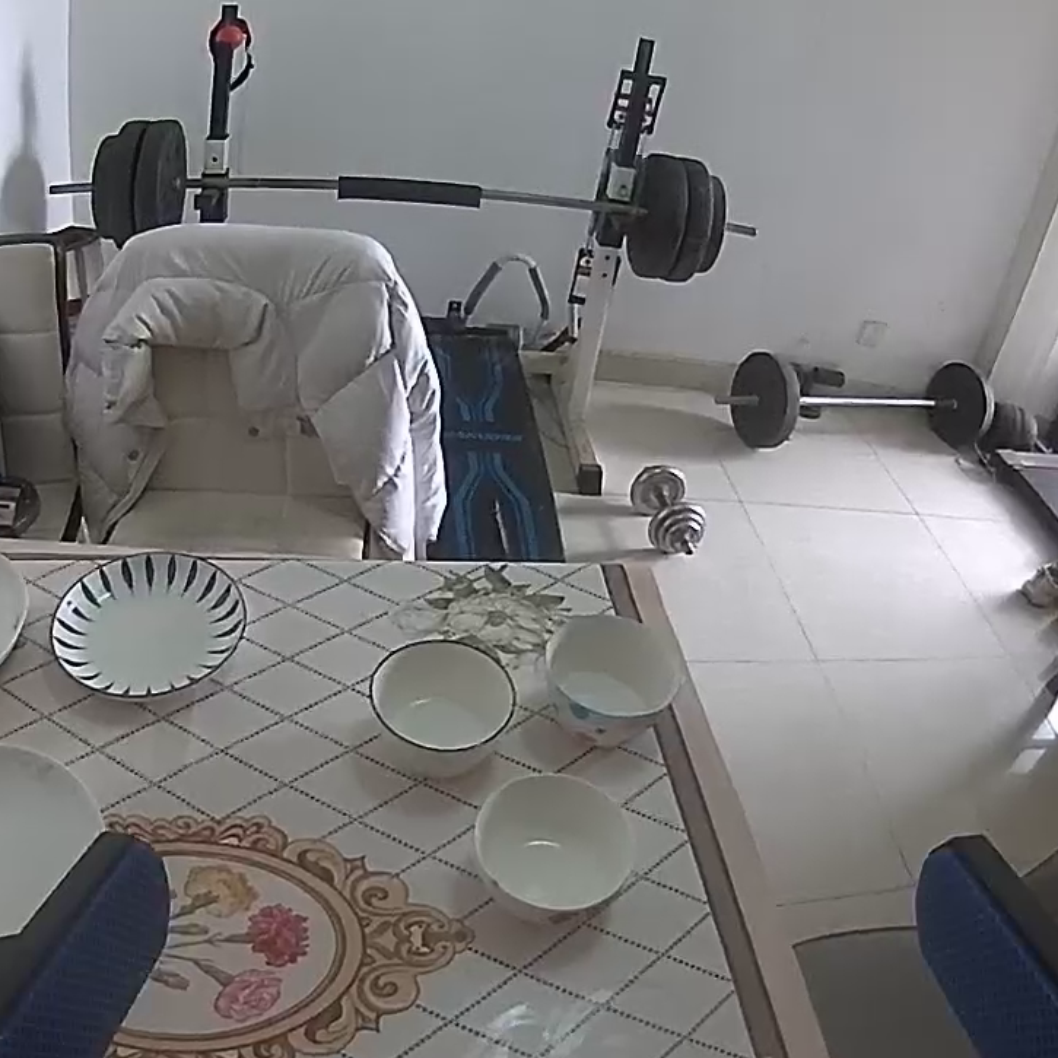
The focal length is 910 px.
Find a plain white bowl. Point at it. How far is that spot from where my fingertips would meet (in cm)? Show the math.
Where the fingertips would meet: at (547, 832), depth ~ 12.9 cm
Plain white bowl: at (552, 839), depth ~ 66.2 cm
Forward = object depth - fingertip depth = 66.2 - 12.9 = 53.3 cm
Right of the fingertips ~ 0.8 cm
Down from the fingertips ~ 15.7 cm
Distance = sqrt(forward**2 + right**2 + down**2) = sqrt(53.3**2 + 0.8**2 + 15.7**2) = 55.6 cm
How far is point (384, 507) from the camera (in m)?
1.327
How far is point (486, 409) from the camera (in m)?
2.089
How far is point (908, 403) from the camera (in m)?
2.771
